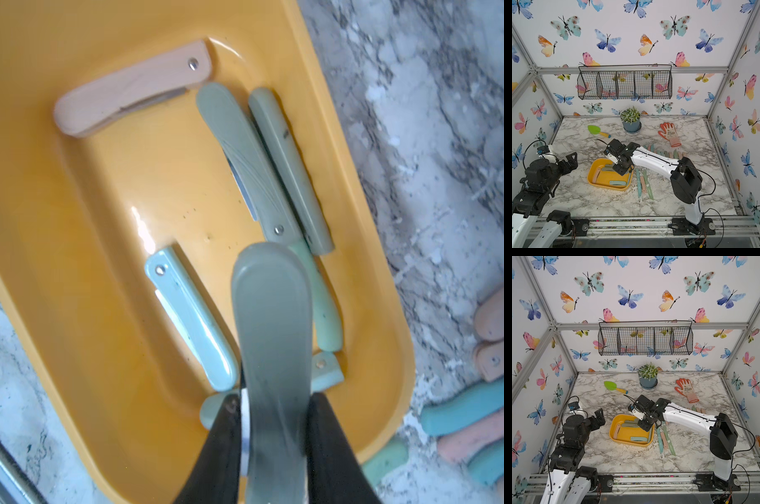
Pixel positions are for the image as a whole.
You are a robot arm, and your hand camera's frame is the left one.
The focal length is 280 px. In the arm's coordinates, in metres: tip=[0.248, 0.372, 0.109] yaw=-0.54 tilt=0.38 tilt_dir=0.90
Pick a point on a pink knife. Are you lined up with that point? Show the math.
Pink knife: pixel (132, 86)
Spot straight below the gripper: (268, 411)
Offset right in the image ~ -0.078 m
Offset up in the image ~ 0.135 m
Image right, in the arm's axes = (cos(yaw), sin(yaw)) = (cos(-0.54), sin(-0.54)) = (0.858, -0.514)
Image up, in the arm's axes = (-sin(yaw), cos(yaw)) = (0.514, 0.858)
Move = offset right * image right + offset up * image up = -0.078 * (0.858, -0.514) + 0.135 * (0.514, 0.858) = (0.002, 0.156) m
Goal = tip + move = (0.248, 0.372) + (0.002, 0.156) = (0.250, 0.528) m
Length of the move = sqrt(0.002**2 + 0.156**2) = 0.156 m
Lined up (within 0.02 m)? 0.156 >= 0.02, so no
